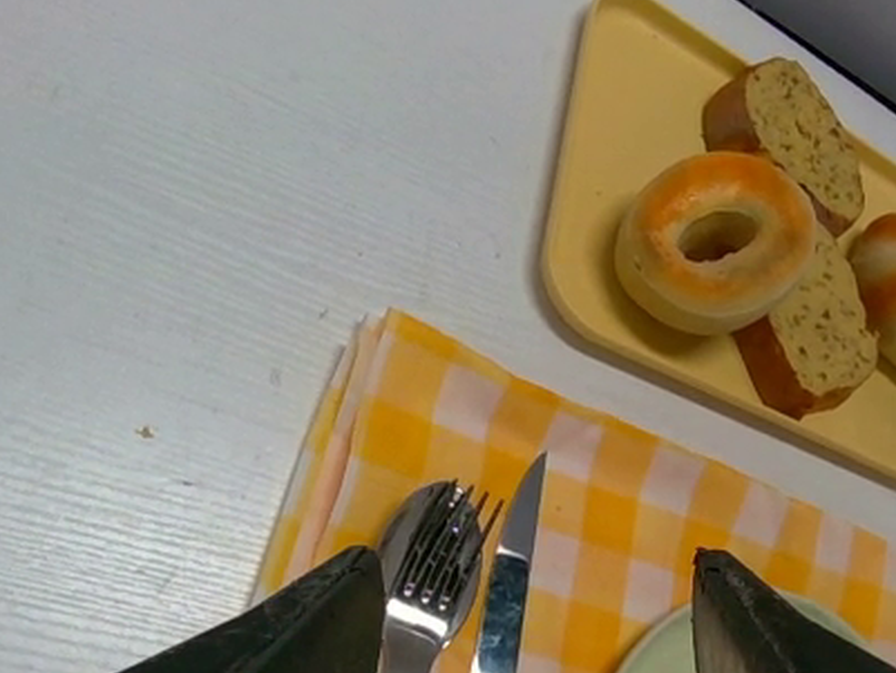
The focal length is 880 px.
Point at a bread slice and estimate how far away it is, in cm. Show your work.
Pixel: (774, 112)
Opposite edges: (724, 86), (862, 181)
Span in the image = sqrt((862 - 724)^2 + (181 - 86)^2) = 168 px
Actual span: about 9.9 cm
Distance = focal length * actual span / span in the image = 880 * 9.9 / 168 = 51.9 cm
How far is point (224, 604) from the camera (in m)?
0.293
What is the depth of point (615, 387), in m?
0.409
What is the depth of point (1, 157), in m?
0.296
